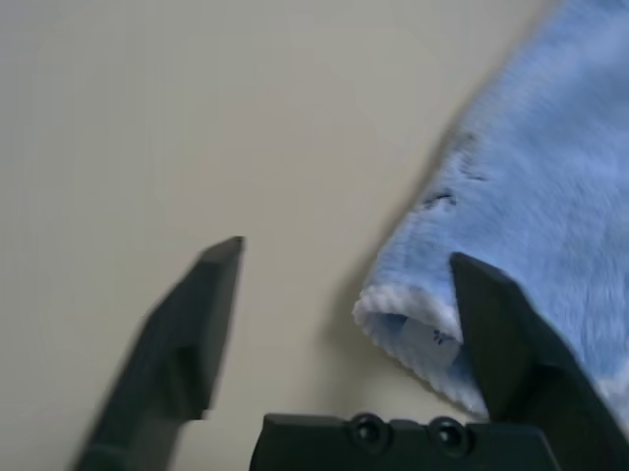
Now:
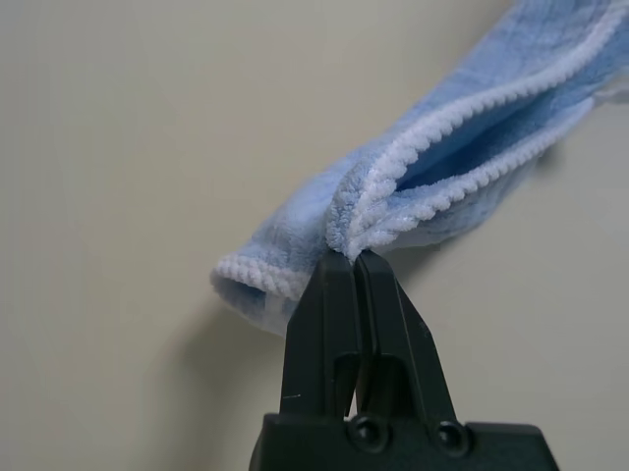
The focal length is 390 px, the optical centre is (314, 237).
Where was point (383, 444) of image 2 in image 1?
on the gripper
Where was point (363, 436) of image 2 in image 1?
on the gripper
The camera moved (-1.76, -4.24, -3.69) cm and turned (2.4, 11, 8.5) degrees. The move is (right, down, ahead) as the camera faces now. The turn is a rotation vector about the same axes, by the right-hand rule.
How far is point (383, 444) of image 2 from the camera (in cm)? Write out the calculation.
Same point in image 1: it moves with the camera, so can't triangulate
Depth by eye ≈ 5.7 cm
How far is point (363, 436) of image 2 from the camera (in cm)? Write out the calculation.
Same point in image 1: it moves with the camera, so can't triangulate
Depth by eye ≈ 5.9 cm
